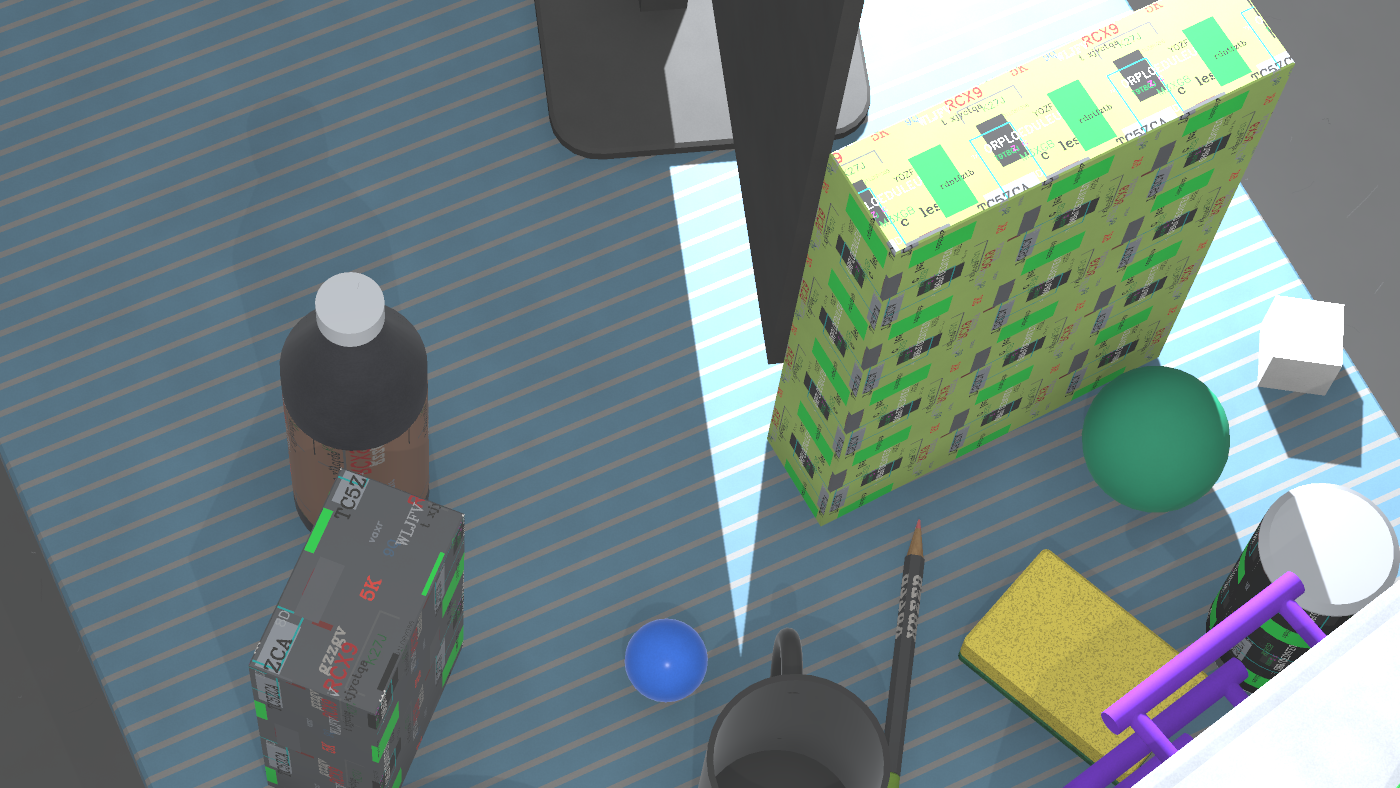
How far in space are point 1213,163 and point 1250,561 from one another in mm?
191

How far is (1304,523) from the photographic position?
58.10 inches

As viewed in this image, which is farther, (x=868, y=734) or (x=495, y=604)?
(x=495, y=604)

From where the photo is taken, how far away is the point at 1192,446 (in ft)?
5.084

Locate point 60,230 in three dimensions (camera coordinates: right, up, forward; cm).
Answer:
(-32.5, 8.3, 163.0)

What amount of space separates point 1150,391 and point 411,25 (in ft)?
1.448

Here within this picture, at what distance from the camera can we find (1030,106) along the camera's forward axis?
1.358 metres

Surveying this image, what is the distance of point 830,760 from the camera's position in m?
1.523

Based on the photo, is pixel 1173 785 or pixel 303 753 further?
pixel 303 753

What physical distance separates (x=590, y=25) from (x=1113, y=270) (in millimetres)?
350

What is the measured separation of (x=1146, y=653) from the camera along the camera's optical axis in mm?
1548

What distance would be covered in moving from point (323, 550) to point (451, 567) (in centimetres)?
6.2

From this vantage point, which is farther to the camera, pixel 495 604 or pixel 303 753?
pixel 495 604

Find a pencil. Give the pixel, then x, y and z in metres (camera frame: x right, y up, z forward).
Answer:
[904, 654], at (0.099, -0.126, 1.555)

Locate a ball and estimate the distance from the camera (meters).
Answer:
(1156, 439), 1.548 meters

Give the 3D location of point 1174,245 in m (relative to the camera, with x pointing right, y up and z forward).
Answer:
(0.223, 0.070, 1.502)

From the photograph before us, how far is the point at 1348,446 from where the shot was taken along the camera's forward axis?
163.0 centimetres

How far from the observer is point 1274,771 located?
1211 millimetres

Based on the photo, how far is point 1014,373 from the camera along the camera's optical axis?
154.2cm
